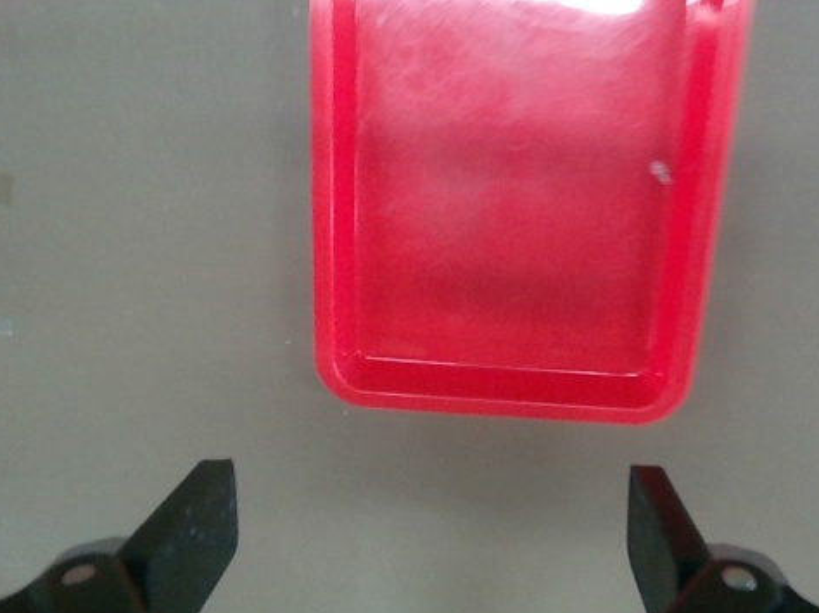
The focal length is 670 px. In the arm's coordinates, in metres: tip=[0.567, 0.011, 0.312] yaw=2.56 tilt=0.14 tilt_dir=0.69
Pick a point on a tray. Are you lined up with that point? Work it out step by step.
Tray: pixel (526, 159)
Going straight down, the gripper lands at: (481, 211)
Error right in the image ≈ 0.031 m
Error up in the image ≈ 0.036 m
Image right, in the arm's axes = (cos(yaw), sin(yaw)) = (cos(2.56), sin(2.56)) = (-0.836, 0.549)
Image up, in the arm's axes = (-sin(yaw), cos(yaw)) = (-0.549, -0.836)
Move = error right × image right + error up × image up = 0.031 × (-0.836, 0.549) + 0.036 × (-0.549, -0.836) = (-0.046, -0.013) m
Goal = tip + move = (0.567, 0.011) + (-0.046, -0.013) = (0.521, -0.002) m
Length of the move = √((-0.046)² + (-0.013)²) = 0.048 m
Lined up (within 0.02 m)? 0.048 ≥ 0.02, so no
